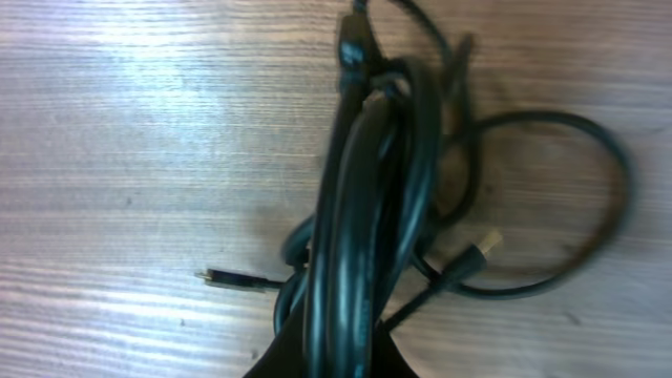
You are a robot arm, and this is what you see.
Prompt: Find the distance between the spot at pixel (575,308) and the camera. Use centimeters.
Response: Around 19.7 cm.

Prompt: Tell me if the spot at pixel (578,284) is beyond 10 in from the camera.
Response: No.

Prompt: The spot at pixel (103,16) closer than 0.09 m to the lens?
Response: No.

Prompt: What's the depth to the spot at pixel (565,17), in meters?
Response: Around 0.172 m.

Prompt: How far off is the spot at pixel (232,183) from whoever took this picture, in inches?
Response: Around 7.5 in.

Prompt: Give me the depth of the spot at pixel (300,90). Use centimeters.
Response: Around 18.2 cm.

